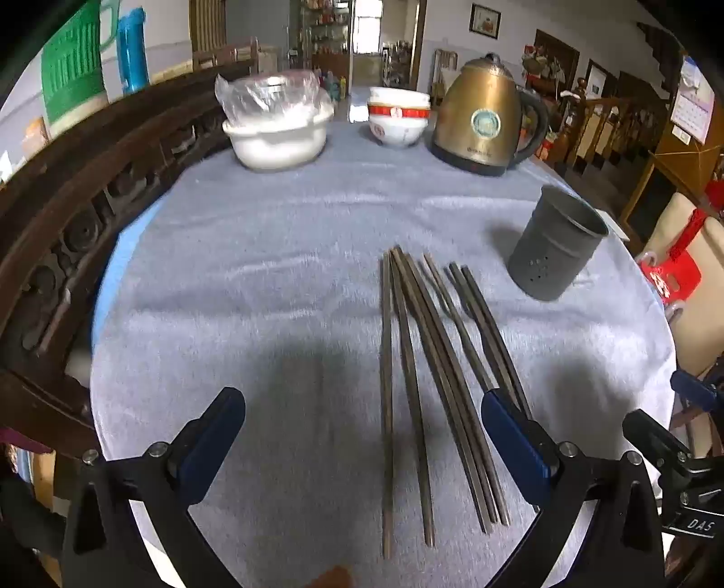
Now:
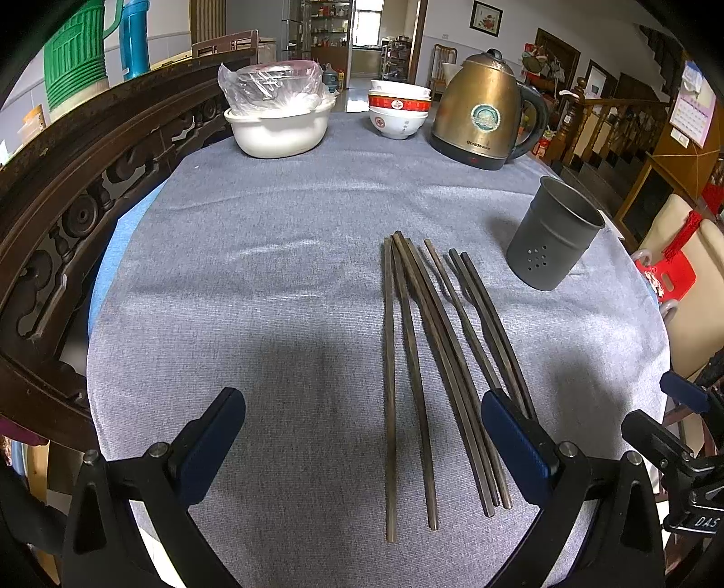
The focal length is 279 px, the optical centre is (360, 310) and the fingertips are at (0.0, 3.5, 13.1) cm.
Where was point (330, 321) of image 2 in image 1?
[328, 339]
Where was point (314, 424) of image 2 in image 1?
[312, 446]
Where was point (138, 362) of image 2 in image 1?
[141, 380]
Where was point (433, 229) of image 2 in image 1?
[433, 242]
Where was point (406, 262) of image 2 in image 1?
[404, 278]
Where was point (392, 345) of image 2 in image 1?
[391, 365]
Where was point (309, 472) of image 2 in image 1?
[307, 492]
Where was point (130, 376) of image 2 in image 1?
[133, 393]
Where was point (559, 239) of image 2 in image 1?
[561, 250]
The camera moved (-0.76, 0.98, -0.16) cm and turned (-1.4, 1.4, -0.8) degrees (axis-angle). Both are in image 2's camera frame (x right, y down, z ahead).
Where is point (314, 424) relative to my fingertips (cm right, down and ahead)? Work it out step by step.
In image 1: (312, 446)
Lens distortion: too large to triangulate
Estimated depth ≈ 18.2 cm
Right of the camera ≈ -3.2 cm
Down from the camera ≈ 8.0 cm
From the fingertips = (right, down, depth) - fingertips = (-3.2, 8.0, 18.2) - (0.0, 3.5, 13.1) = (-3.2, 4.5, 5.1) cm
Would closing now pinch that exact spot? no
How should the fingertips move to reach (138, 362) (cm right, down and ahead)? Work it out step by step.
In image 1: (141, 380)
Lens distortion: too large to triangulate
Estimated depth ≈ 18.8 cm
Right of the camera ≈ -20.0 cm
Down from the camera ≈ 4.7 cm
From the fingertips = (right, down, depth) - fingertips = (-20.0, 4.7, 18.8) - (0.0, 3.5, 13.1) = (-20.0, 1.2, 5.7) cm
Would closing now pinch that exact spot? no
